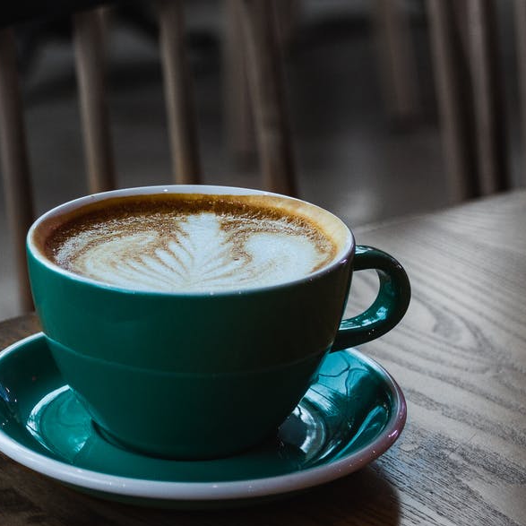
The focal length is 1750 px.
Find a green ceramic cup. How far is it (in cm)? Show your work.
Location: (203, 340)
Endpoints: (52, 353), (400, 317)
Apparent size = sqrt((400 - 52)**2 + (353 - 317)**2) = 350 px
True size ~ 12.2 cm
Distance from the camera = focal length * true size / apparent size = 1750 * 12.2 / 350 = 61.0 cm
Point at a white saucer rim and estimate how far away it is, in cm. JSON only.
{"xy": [185, 487], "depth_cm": 59.1}
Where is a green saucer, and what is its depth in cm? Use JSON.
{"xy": [127, 476], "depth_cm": 62.1}
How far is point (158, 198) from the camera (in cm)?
69.0
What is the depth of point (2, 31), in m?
0.988
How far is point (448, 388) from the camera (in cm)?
70.7
